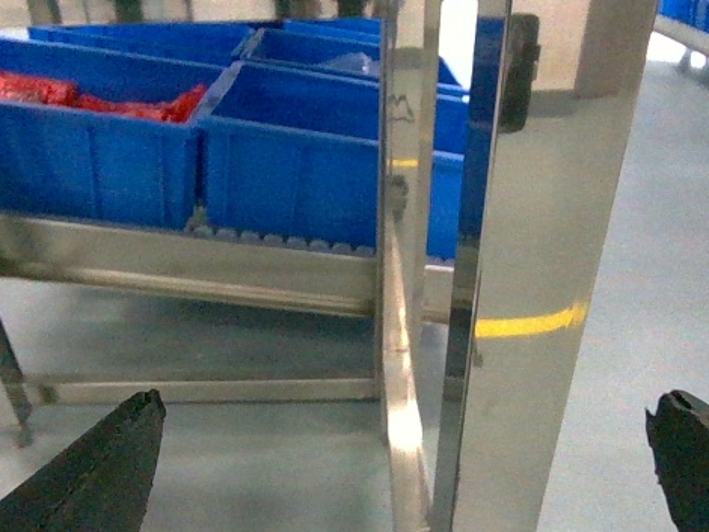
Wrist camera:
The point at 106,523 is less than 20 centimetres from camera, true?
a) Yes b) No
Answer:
a) Yes
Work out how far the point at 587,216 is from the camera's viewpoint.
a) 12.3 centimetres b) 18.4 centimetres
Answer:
b) 18.4 centimetres
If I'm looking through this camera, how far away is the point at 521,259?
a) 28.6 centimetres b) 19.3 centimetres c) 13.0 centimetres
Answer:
b) 19.3 centimetres
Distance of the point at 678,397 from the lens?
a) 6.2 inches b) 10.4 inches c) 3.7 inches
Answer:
c) 3.7 inches
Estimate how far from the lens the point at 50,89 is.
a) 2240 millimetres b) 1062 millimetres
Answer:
b) 1062 millimetres
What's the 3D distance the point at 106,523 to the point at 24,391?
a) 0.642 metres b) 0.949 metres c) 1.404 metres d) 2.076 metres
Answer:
b) 0.949 metres
